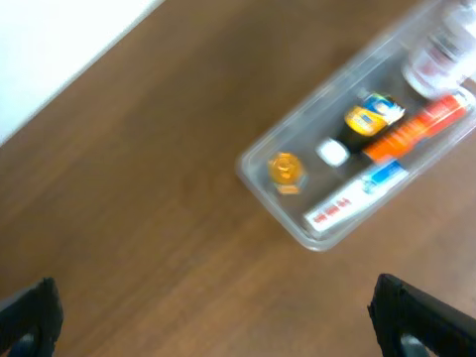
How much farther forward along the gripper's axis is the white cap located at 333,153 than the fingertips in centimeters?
Approx. 30.7 centimetres.
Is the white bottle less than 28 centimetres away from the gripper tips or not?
Nope.
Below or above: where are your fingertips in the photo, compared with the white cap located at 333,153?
The fingertips appear below the white cap located at 333,153 in the photo.
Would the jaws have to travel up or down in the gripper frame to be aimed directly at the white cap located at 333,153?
It's down.
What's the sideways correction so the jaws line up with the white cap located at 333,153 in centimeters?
Just about 14.3 centimetres to the right.
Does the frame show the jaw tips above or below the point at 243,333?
The jaw tips appear above the point at 243,333 in the frame.
